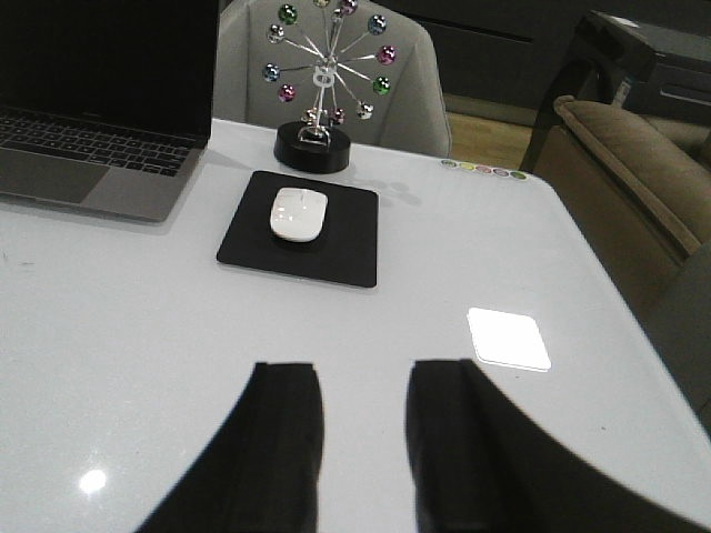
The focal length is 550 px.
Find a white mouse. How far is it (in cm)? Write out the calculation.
Pixel: (300, 208)
Endpoints: (272, 209), (322, 220)
Apparent size = √((322 - 272)² + (220 - 209)²) = 51 px
Real size ≈ 5.6 cm
Distance = focal length × real size / apparent size = 550 × 5.6 / 51 = 60.4 cm
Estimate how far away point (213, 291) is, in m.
0.51
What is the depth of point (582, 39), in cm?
204.9
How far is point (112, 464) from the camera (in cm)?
35.5
